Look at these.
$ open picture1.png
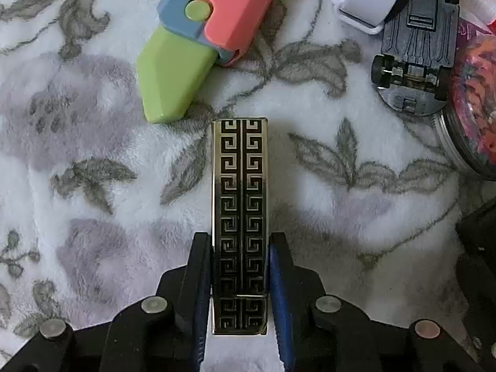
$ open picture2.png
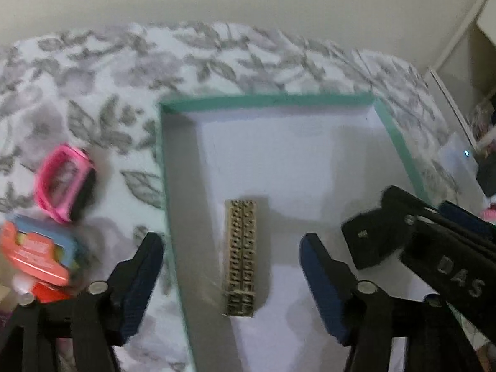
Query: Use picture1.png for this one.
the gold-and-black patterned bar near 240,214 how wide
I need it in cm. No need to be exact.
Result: 2 cm.
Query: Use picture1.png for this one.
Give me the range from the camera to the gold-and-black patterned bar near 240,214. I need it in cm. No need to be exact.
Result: 12 cm.
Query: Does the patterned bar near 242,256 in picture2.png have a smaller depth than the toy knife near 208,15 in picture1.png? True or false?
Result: False.
